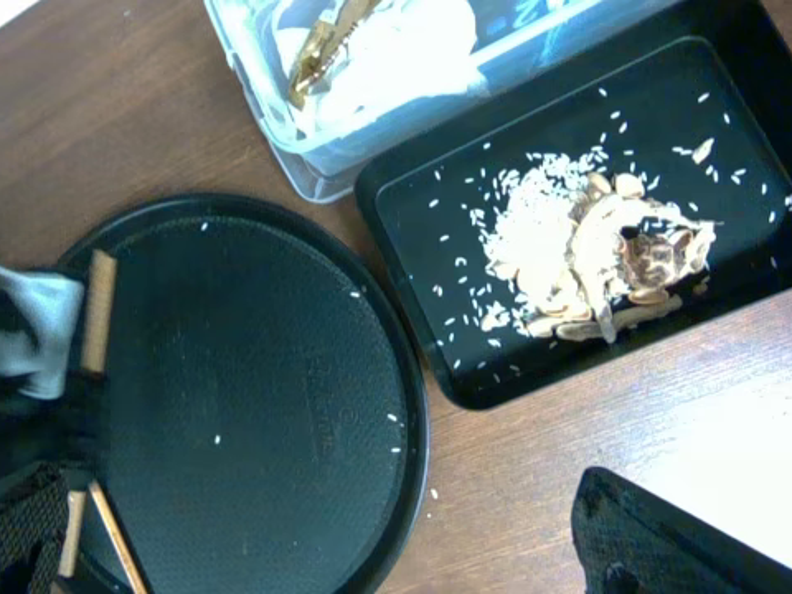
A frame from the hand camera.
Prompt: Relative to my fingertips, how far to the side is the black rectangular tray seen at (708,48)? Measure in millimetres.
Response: Approximately 265 mm to the right.

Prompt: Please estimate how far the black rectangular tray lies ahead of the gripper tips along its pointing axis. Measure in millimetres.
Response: Approx. 329 mm.

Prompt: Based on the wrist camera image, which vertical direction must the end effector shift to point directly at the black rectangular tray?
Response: In the picture, up.

